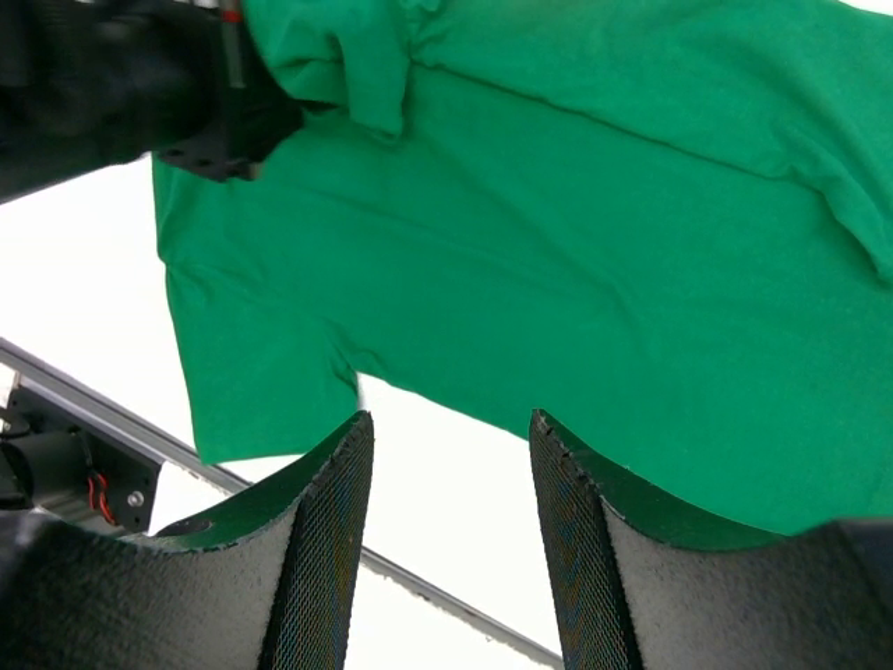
### How far left or right of the fingertips is the green cloth at 606,215?
right by 99 mm

### Given the gripper's current pointing direction, how far ahead of the fingertips is the green cloth at 606,215?
215 mm

